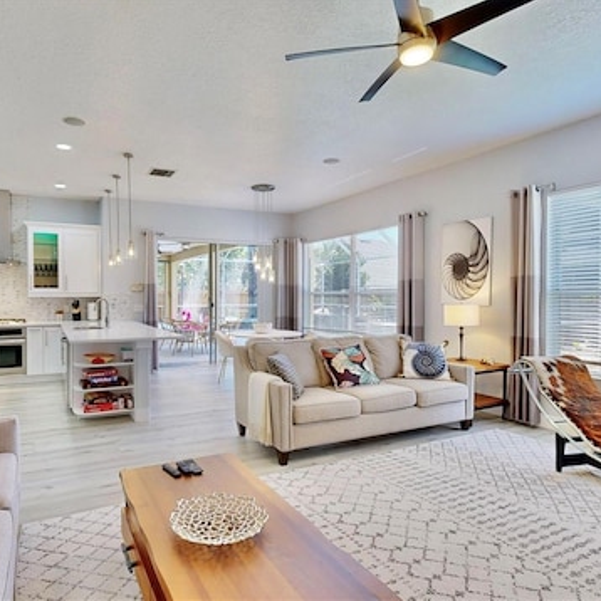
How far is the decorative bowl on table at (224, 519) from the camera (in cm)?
164.0
